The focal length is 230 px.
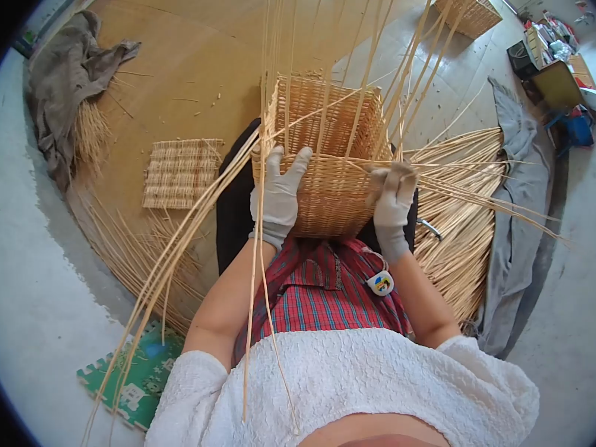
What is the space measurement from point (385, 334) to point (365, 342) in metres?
0.032

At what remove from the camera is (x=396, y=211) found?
1.197ft

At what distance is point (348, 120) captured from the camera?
63.7cm

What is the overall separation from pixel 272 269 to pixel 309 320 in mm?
144

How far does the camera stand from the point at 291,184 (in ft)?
1.277

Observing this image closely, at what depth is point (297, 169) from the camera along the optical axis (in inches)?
15.12

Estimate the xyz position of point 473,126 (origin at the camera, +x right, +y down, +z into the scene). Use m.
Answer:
(0.900, -0.510, 0.856)

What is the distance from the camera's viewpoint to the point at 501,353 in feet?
2.314

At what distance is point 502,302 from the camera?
2.636 ft

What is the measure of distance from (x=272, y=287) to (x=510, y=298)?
1346mm

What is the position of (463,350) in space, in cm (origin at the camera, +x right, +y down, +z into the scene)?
(21.1, 16.6, 20.5)

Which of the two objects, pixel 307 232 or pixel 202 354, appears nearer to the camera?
pixel 202 354

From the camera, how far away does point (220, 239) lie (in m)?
0.502

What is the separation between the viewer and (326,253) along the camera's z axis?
52.8 centimetres

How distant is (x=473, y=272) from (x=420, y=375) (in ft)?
3.026

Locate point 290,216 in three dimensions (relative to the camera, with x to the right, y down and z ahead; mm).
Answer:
(-13, -12, 404)

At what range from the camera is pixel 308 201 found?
1.749ft

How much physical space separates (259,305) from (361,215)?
328 mm

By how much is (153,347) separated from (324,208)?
2.424 ft
